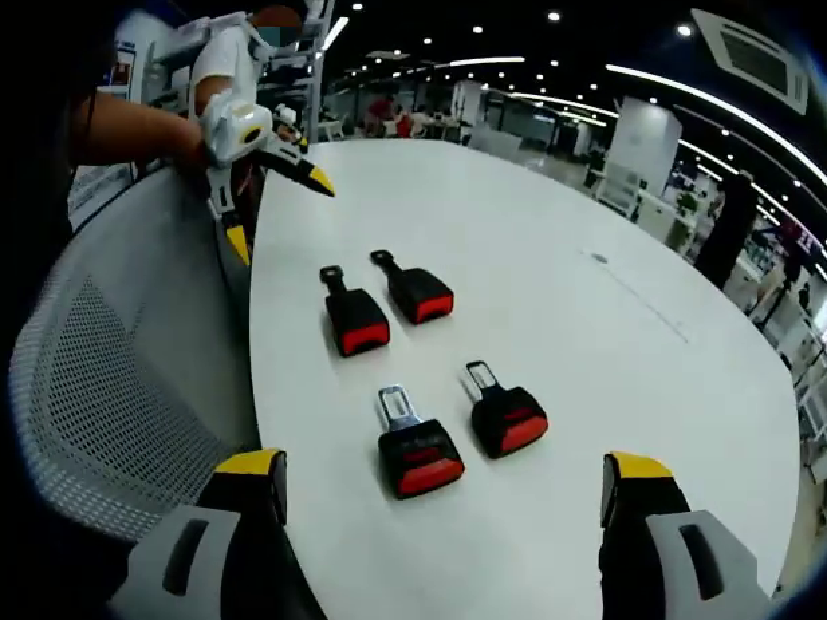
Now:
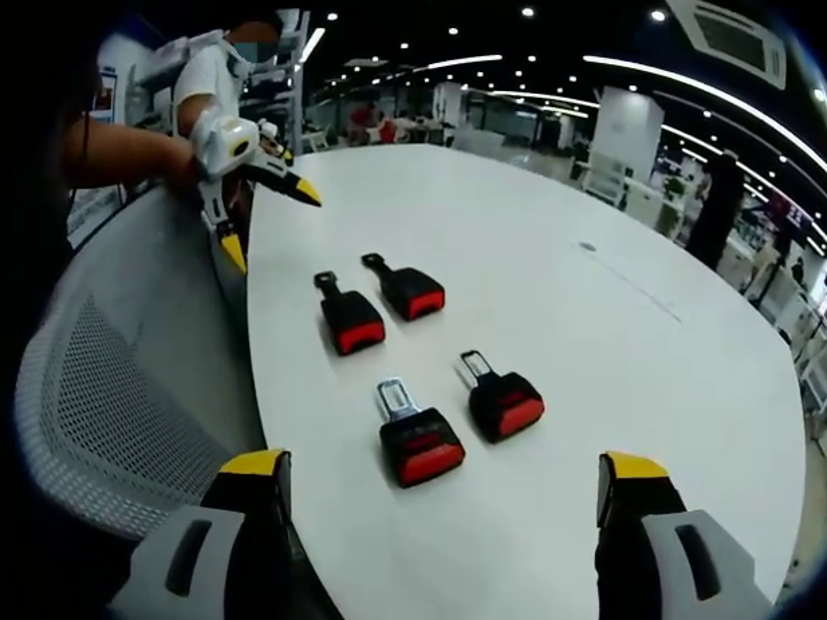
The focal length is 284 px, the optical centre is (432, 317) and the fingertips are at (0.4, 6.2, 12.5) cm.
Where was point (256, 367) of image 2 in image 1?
[255, 364]
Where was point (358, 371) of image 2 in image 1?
[360, 374]
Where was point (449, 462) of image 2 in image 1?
[448, 477]
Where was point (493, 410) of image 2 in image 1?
[497, 426]
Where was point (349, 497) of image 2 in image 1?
[344, 506]
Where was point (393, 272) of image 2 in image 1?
[402, 271]
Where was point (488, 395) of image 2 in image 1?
[492, 410]
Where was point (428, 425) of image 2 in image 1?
[428, 437]
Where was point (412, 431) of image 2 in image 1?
[412, 443]
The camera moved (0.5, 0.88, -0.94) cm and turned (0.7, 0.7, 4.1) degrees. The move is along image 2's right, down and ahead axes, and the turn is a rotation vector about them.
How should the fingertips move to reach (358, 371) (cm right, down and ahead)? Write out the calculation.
In image 1: (360, 374)
Lens distortion: small
Corrected for the turn = (360, 374) rotated by (-0.7, -0.7, -4.1) degrees = (361, 383)
Disparity in y = 383 − 371 = 12 px
Pixels from centre = 383 − 317 = 66 px
Depth = (focal length × move down − pixels from centre × move ahead) / disparity = (284 × 0.88 − 66 × (-0.94)) / 12 = (249.92 − (-62.04)) / 12 = 311.96 / 12 = 26.0 cm
Right of the camera ≈ -7.1 cm
Down from the camera ≈ 5.1 cm
From the fingertips = (right, down, depth) − fingertips = (-7.1, 5.1, 26.0) − (0.4, 6.2, 12.5) = (-7.5, -1.1, 13.5) cm
Would closing now pinch that exact spot? no
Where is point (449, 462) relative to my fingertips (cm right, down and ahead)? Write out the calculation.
In image 1: (448, 477)
Lens distortion: too large to triangulate
Depth ≈ 18.5 cm
Right of the camera ≈ 1.2 cm
Down from the camera ≈ 10.4 cm
From the fingertips = (right, down, depth) − fingertips = (1.2, 10.4, 18.5) − (0.4, 6.2, 12.5) = (0.8, 4.2, 6.0) cm
Would closing now pinch that exact spot? no
